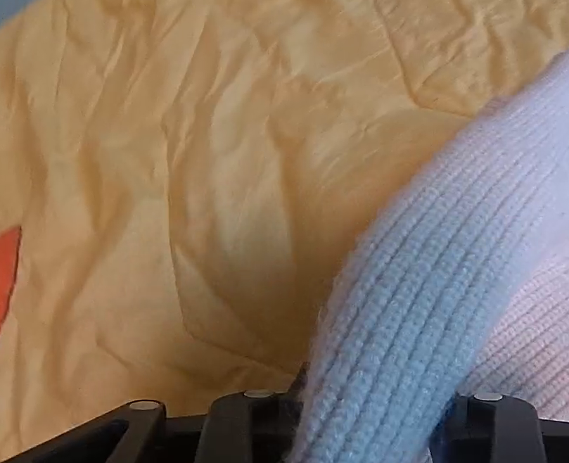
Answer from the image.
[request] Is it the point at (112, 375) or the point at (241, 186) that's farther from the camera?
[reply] point at (241, 186)
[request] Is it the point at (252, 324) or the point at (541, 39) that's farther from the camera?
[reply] point at (541, 39)
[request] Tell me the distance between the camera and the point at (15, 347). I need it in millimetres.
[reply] 223
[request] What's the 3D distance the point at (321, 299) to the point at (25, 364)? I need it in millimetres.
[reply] 141
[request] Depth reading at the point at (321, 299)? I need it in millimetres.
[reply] 202
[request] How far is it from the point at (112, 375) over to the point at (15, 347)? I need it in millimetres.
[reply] 62
